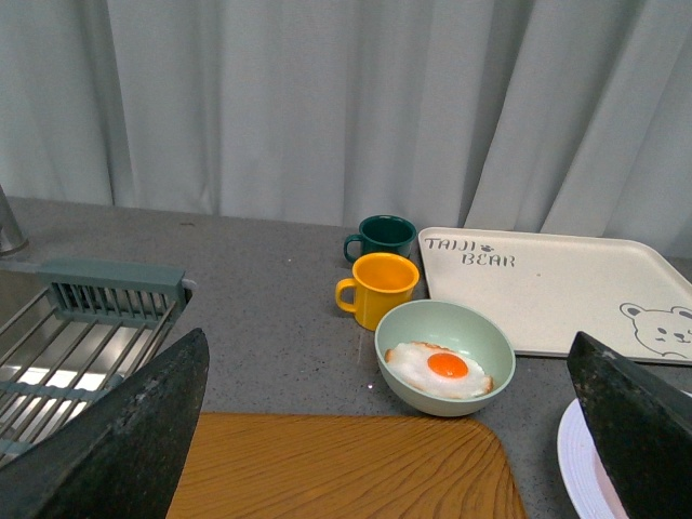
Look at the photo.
In the approach direction, what's the distance between the fingertips and the plate at <595, 497> in mm? Format: JSON
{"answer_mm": 114}
Relative to the hand, does the plate at <595, 497> fall on the left or right? Format: JSON
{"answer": "right"}
For the plate at <595, 497>, give the up-or-down offset from the gripper's boresight in the wrist image. [mm] Format: JSON Count down as positive.
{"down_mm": 249}
